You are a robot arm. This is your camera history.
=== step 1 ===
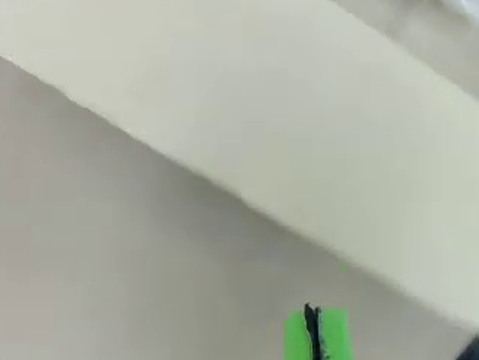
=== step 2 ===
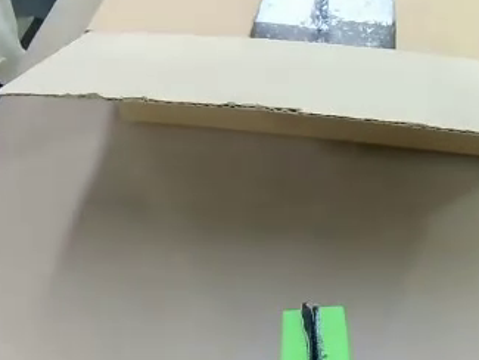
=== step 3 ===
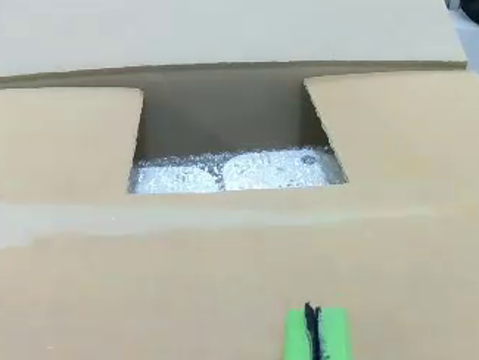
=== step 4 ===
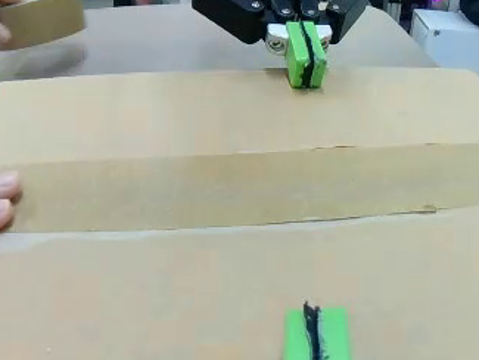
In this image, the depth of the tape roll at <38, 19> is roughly 54 centimetres.
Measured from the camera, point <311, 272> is 18 centimetres away.
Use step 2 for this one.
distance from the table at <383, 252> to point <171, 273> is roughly 16 centimetres
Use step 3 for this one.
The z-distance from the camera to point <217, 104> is 34 centimetres.
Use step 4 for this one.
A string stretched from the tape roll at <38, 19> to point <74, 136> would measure 35 centimetres.
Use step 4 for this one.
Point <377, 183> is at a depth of 23 centimetres.
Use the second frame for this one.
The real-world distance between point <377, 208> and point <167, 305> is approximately 17 centimetres.
